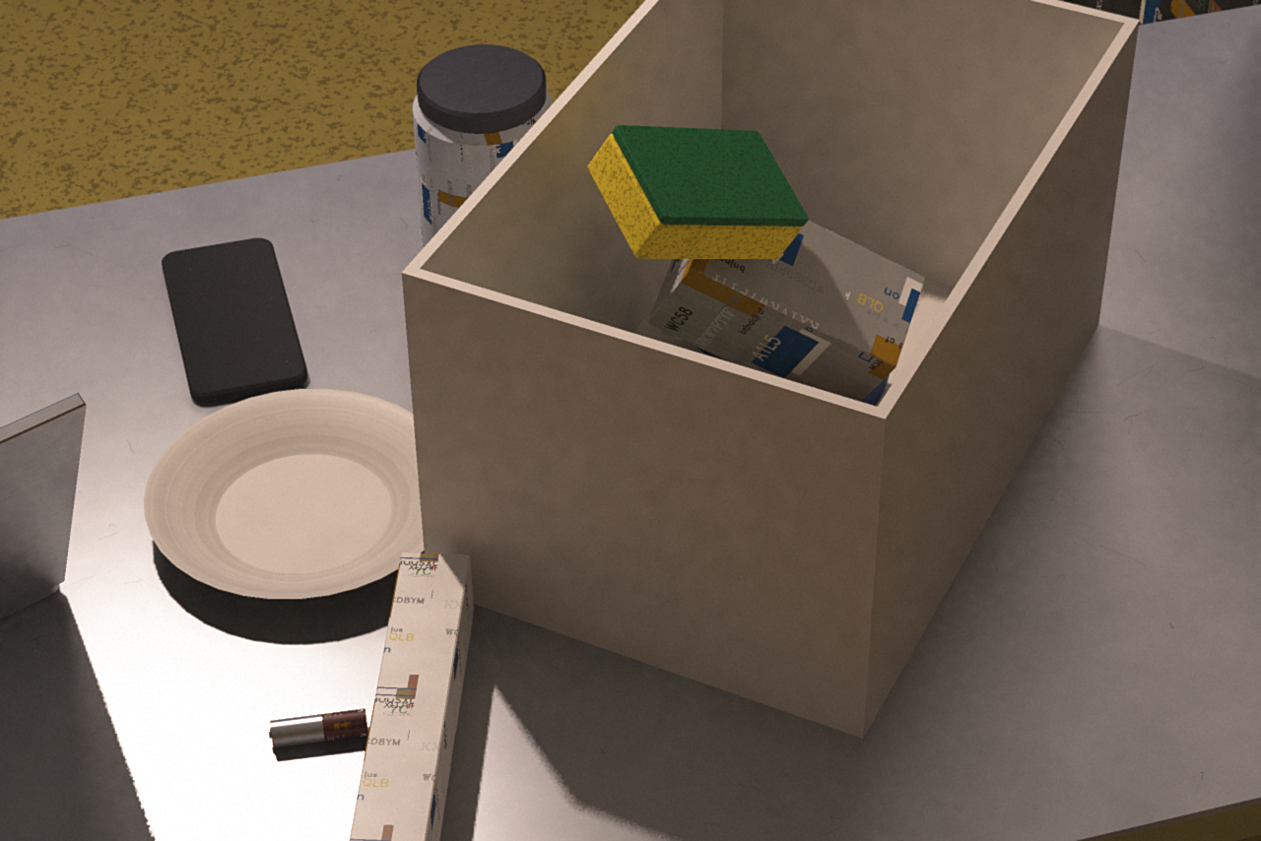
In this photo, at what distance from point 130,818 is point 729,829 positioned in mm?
303

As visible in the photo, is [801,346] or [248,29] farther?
[248,29]

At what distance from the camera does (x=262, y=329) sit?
1.659 meters

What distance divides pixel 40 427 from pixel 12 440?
0.61 inches

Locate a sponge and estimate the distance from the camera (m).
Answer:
(696,193), 1.420 m

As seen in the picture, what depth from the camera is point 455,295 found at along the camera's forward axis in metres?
1.348

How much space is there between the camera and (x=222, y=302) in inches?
66.12

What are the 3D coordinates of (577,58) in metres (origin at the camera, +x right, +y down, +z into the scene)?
(-0.060, -0.409, 3.066)

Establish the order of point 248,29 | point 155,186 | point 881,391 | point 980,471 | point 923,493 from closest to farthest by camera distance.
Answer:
point 923,493
point 980,471
point 881,391
point 155,186
point 248,29

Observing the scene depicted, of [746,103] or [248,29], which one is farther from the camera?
[248,29]

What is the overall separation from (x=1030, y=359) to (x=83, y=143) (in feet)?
5.475

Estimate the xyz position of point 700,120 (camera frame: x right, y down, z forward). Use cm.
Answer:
(4.3, -18.4, 166.4)

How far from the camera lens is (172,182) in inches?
113.87

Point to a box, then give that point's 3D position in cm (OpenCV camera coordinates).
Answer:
(796, 311), at (9.1, -6.0, 148.4)

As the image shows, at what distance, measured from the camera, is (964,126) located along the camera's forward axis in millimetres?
1615

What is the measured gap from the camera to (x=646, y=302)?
1668 mm

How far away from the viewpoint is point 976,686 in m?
1.439

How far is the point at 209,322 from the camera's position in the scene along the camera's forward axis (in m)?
1.665

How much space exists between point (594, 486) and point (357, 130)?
64.50 inches
